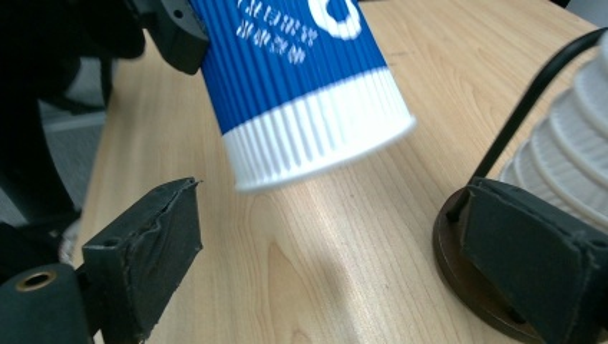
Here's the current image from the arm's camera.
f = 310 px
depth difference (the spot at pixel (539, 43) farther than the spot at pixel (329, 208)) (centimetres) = 16
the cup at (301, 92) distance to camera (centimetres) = 10
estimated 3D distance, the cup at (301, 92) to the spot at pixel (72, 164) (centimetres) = 126
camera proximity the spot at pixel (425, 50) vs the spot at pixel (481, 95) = spot at pixel (481, 95)
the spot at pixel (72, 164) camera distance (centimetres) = 107
